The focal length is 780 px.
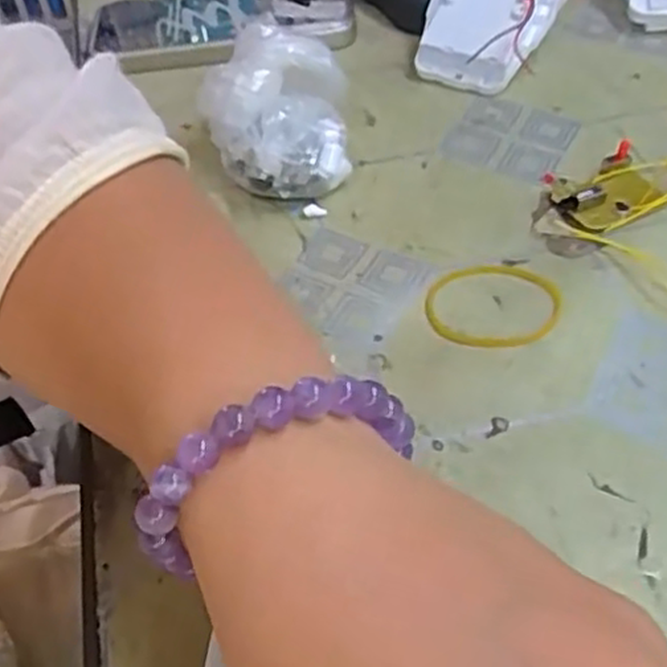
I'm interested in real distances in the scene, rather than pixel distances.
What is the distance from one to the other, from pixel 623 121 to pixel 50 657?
0.365 metres

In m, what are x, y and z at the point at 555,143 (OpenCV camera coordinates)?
(0.103, -0.086, 0.383)

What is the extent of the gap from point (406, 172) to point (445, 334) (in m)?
0.111

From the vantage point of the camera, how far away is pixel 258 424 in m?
0.150

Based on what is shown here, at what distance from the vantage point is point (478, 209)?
1.149ft

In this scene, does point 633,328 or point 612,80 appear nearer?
point 633,328

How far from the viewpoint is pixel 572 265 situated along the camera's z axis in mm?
318

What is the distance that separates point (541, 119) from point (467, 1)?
0.260 ft

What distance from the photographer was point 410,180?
1.219 feet

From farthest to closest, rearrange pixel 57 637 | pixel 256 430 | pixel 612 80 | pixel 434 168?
1. pixel 612 80
2. pixel 434 168
3. pixel 57 637
4. pixel 256 430

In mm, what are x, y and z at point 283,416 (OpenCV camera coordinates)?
(-10, 16, 151)

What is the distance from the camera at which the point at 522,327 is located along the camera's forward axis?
0.961ft

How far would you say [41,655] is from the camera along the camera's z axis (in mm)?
332

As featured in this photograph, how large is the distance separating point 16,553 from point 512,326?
0.824 ft

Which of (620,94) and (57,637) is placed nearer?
(57,637)

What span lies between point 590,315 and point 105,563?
0.633 feet

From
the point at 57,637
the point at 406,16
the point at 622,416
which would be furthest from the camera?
the point at 406,16

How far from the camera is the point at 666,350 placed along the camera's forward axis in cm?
28.5

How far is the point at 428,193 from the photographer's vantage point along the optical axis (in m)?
0.361

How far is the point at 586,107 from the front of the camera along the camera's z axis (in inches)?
15.83

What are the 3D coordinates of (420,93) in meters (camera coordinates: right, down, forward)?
(0.044, -0.120, 0.421)

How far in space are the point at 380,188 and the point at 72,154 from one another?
0.593ft
